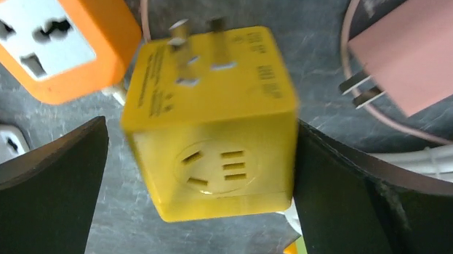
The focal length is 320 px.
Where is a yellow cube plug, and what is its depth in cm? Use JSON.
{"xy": [210, 129], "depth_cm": 10.4}
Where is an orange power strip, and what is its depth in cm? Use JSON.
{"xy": [36, 35], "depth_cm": 12.0}
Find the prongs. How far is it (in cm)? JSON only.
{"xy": [220, 46], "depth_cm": 13.5}
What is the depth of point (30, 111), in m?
0.189
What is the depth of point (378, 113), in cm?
17.2
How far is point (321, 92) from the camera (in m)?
0.167
